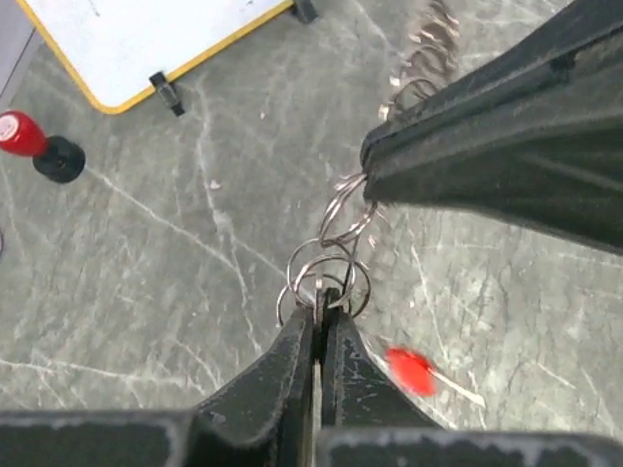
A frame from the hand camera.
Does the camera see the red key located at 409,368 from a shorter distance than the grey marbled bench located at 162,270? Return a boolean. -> true
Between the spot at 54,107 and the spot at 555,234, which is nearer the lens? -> the spot at 555,234
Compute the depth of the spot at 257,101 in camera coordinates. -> ~498 mm
